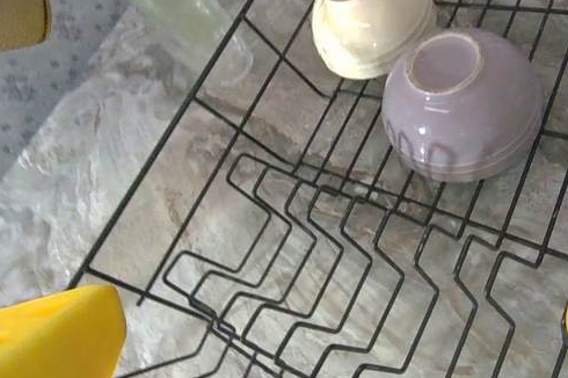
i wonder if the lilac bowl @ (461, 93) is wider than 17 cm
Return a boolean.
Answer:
False
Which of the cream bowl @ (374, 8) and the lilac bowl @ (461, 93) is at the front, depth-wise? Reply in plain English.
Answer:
From the camera's viewpoint, the closer of the cream bowl @ (374, 8) and the lilac bowl @ (461, 93) is the lilac bowl.
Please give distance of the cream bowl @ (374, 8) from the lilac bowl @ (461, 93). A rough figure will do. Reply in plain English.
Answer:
From the cream bowl @ (374, 8) to the lilac bowl @ (461, 93) it is 12 cm.
